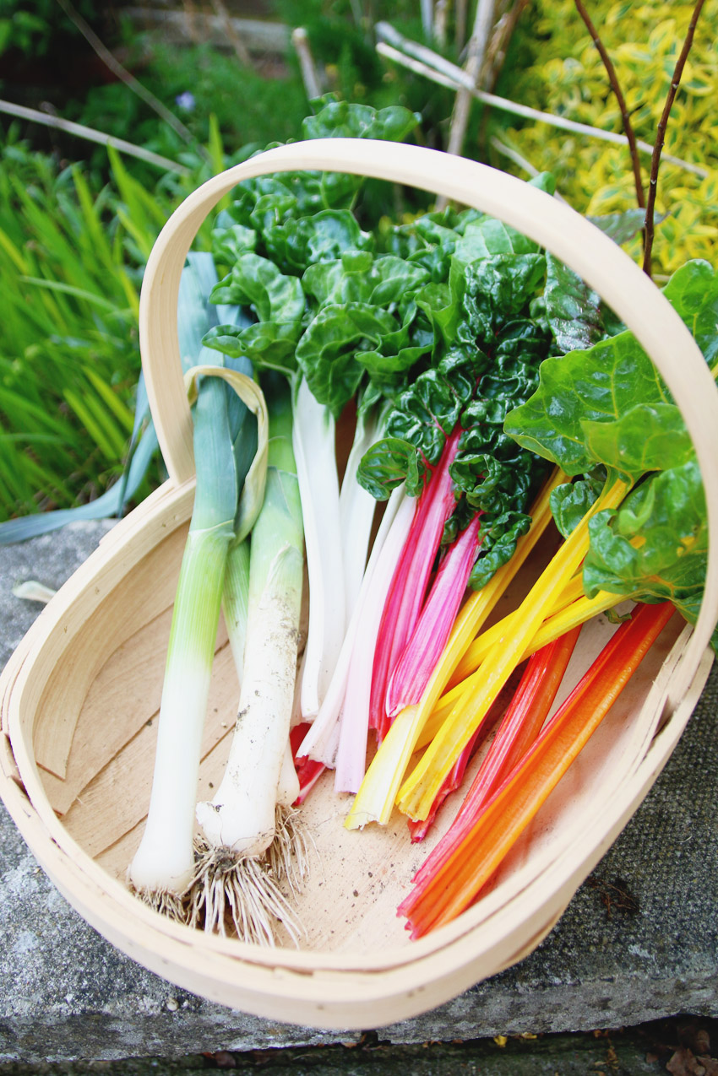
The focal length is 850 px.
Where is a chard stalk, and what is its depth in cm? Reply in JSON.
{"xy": [318, 546], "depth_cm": 56.4}
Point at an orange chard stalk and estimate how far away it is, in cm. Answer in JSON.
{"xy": [535, 777], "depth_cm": 46.0}
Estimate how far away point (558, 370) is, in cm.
43.9
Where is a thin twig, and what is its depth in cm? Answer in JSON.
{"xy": [519, 109], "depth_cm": 77.1}
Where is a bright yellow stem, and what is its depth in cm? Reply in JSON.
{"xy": [438, 680], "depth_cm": 50.3}
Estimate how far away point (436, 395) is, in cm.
51.9
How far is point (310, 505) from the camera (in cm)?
57.2
